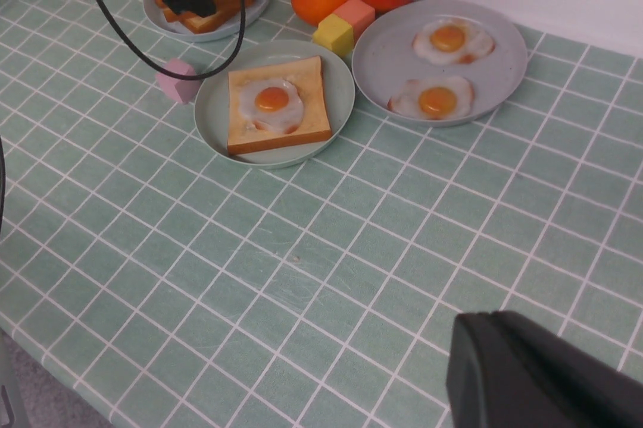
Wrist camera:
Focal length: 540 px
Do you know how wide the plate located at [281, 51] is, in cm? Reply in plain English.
From the image, the width of the plate located at [281, 51] is estimated at 18.1cm.
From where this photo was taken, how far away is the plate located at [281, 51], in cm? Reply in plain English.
The plate located at [281, 51] has a depth from the camera of 66.3cm.
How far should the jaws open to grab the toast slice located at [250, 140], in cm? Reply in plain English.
The width of the toast slice located at [250, 140] is 10.9cm.
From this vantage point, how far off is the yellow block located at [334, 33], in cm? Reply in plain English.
From the lens, the yellow block located at [334, 33] is about 62.7cm away.
